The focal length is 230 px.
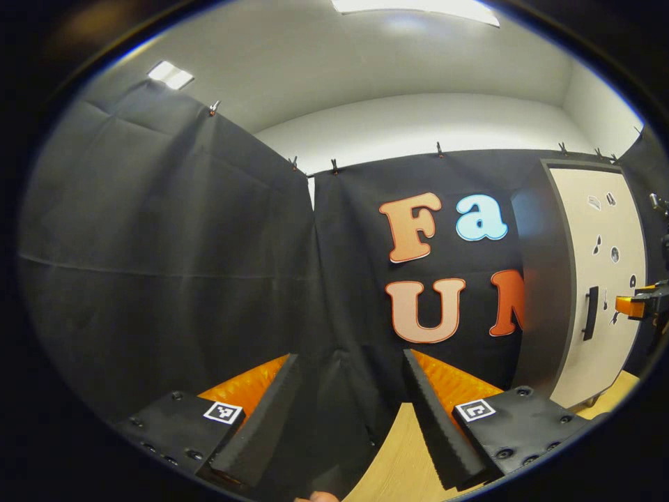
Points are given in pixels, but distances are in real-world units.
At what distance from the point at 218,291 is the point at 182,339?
0.171m

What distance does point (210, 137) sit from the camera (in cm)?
50.3

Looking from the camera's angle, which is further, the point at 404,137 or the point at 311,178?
the point at 404,137

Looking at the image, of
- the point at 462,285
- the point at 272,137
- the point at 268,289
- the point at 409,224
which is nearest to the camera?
the point at 268,289

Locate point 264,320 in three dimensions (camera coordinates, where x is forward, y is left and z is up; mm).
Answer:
(625, 216, -237)

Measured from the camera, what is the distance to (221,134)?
1.805 ft

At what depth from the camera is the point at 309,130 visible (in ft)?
6.939

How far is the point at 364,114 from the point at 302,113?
870mm

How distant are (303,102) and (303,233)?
213.4 cm

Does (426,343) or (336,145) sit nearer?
(426,343)

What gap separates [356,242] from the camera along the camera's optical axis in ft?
3.459

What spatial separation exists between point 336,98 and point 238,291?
250.5 centimetres

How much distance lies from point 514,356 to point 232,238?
1.192 metres

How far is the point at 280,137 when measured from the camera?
228.5 cm

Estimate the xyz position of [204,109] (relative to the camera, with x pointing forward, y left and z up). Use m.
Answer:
(0.462, 0.410, 0.488)

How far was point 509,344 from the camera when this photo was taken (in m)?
0.646

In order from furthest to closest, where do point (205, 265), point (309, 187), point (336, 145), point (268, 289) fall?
point (336, 145)
point (309, 187)
point (268, 289)
point (205, 265)

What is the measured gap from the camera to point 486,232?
785 millimetres

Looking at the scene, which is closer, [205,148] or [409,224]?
[205,148]

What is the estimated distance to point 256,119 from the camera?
7.404 ft

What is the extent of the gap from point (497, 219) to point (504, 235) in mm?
84

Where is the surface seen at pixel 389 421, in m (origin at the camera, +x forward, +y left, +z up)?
(0.845, -0.274, -1.054)

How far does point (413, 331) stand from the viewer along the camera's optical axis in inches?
34.23
